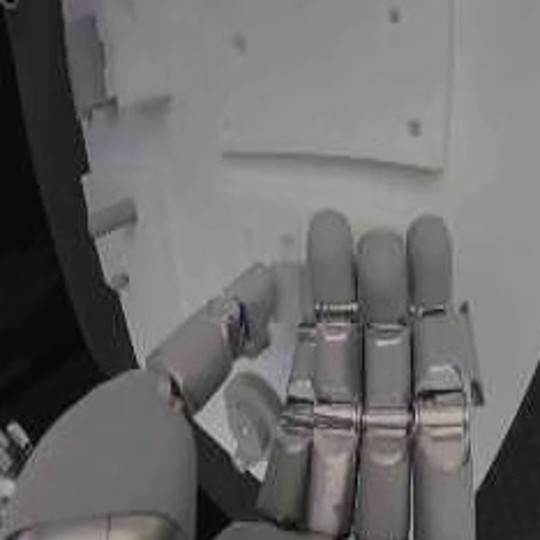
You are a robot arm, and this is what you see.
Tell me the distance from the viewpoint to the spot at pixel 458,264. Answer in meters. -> 0.108 meters
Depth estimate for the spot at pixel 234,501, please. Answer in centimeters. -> 34.8 centimeters
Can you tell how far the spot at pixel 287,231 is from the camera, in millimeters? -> 159 millimeters
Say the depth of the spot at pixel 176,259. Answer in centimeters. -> 23.6 centimeters
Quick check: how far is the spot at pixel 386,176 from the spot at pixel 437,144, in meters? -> 0.025 meters
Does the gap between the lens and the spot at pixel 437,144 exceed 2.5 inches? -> yes
